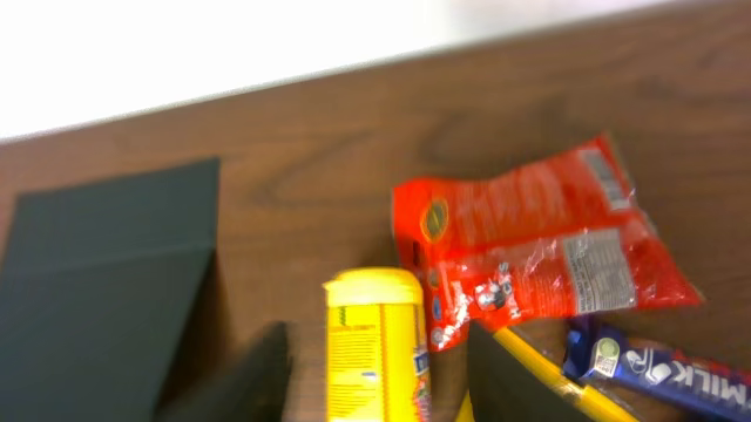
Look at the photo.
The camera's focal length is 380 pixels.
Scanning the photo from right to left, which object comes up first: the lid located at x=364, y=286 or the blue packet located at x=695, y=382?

the blue packet

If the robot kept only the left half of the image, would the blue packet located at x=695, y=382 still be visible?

no

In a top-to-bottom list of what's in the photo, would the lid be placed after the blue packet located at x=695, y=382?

no

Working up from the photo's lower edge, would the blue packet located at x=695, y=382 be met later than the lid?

no

